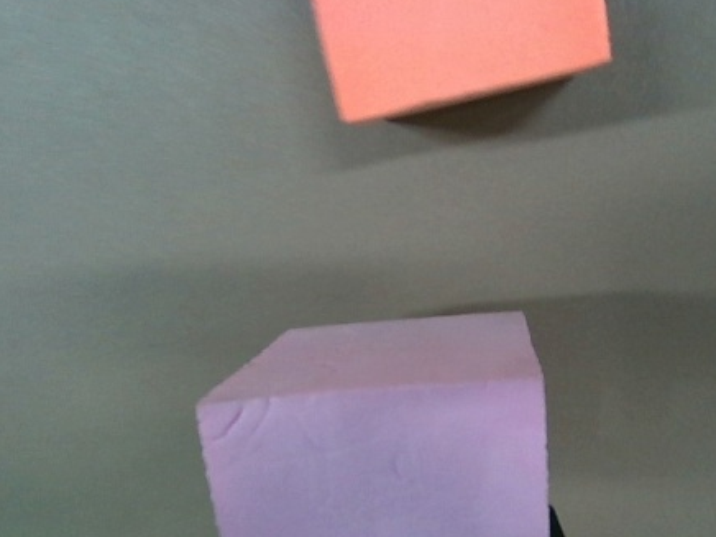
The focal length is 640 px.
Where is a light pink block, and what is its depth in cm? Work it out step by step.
Pixel: (376, 450)
Endpoints: (218, 515), (545, 492)
Span in pixels = sqrt((545 - 218)^2 + (515 - 492)^2) = 328 px
Physical span ≈ 6.2 cm
Depth = focal length * physical span / span in pixels = 640 * 6.2 / 328 = 12.1 cm
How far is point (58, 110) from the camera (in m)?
0.204
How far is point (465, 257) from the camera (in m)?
0.204
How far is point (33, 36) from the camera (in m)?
0.198
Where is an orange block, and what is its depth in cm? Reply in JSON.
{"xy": [445, 7], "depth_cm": 13.3}
